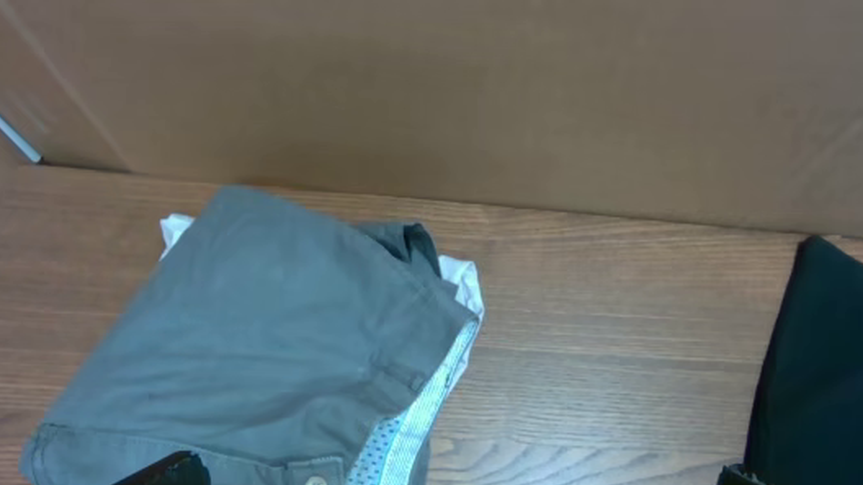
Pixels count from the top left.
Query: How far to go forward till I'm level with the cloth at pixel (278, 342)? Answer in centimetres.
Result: ~27.7 centimetres
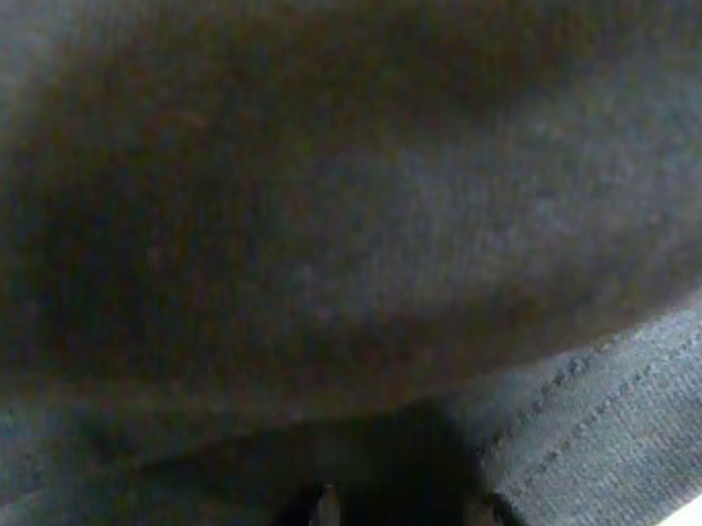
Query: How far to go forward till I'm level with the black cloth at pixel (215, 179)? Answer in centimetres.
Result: ~1.4 centimetres
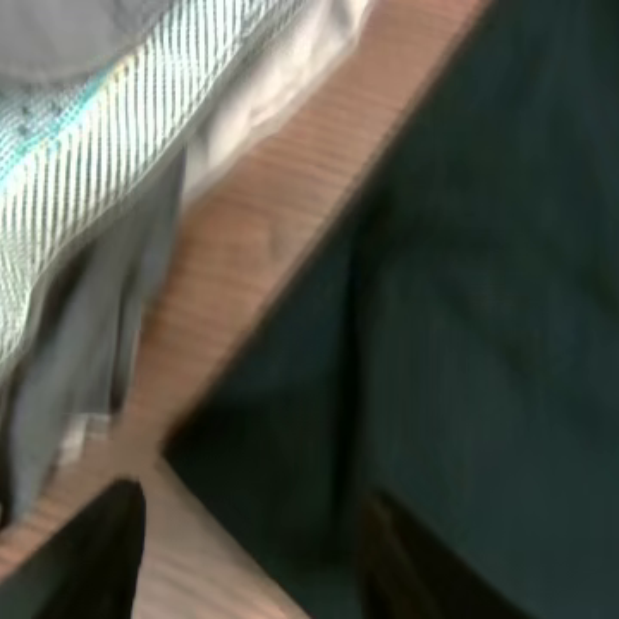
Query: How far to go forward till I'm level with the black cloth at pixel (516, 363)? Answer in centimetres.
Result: ~9.6 centimetres
